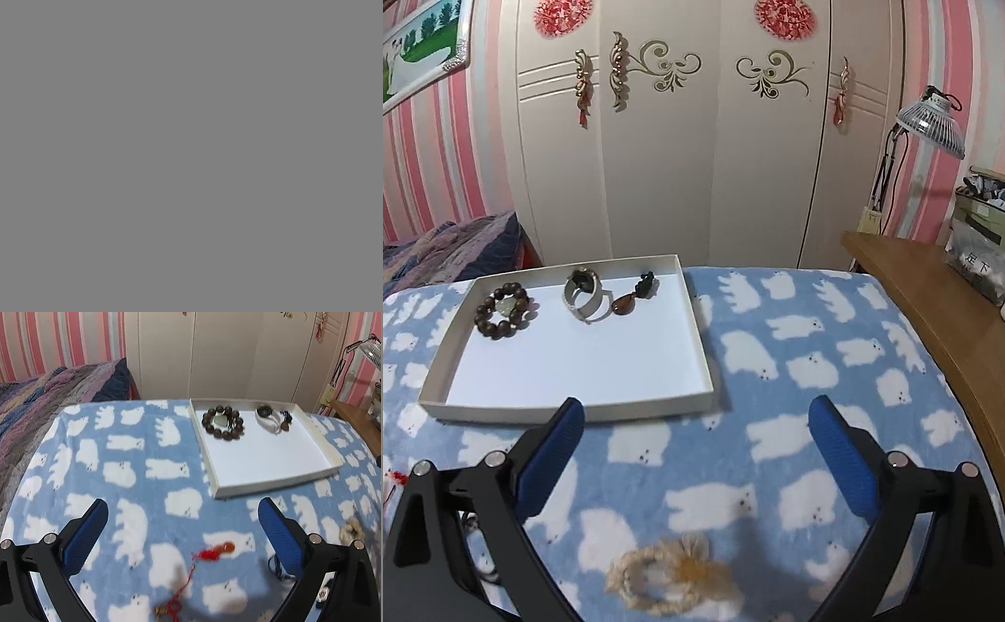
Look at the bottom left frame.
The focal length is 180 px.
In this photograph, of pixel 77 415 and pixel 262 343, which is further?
pixel 262 343

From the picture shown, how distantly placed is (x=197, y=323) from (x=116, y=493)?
3.228 ft

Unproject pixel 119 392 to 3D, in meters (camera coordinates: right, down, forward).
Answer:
(-0.378, -0.389, 0.865)

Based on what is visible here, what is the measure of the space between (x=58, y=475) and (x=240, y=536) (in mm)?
323

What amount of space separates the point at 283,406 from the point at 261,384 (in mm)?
794

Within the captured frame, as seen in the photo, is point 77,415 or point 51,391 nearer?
point 77,415

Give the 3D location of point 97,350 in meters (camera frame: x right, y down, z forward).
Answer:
(-0.851, -1.053, 1.278)

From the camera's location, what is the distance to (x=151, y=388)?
1081mm

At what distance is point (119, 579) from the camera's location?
0.192 meters

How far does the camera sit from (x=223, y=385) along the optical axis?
1.111 meters

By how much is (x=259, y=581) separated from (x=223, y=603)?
5.8 cm

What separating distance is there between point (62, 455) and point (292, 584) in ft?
1.496

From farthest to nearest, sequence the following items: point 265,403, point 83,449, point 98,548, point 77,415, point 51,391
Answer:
point 51,391 → point 265,403 → point 77,415 → point 83,449 → point 98,548

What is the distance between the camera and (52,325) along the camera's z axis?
3.087ft

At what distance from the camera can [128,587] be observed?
0.612 feet

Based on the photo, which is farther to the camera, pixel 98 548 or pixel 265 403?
pixel 265 403

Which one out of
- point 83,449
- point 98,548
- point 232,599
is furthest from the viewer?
point 83,449

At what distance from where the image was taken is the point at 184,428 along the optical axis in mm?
381

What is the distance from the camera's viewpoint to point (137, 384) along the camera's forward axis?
3.437 ft

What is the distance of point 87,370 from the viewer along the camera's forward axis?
1.063 m

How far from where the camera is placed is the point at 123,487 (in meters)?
0.278

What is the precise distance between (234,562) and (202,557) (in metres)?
0.046

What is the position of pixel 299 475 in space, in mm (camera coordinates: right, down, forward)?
(194, 19, 286)
